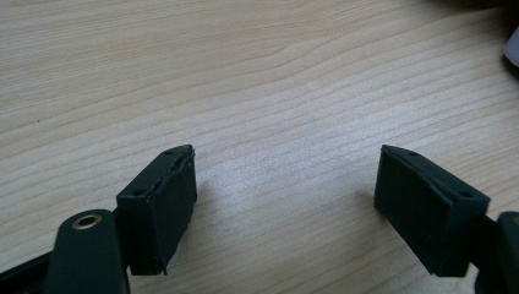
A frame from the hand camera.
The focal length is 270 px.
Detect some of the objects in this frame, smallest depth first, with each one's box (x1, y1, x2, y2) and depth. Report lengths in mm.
dark object: [0, 146, 197, 294], 61 mm
dark object: [375, 146, 519, 294], 76 mm

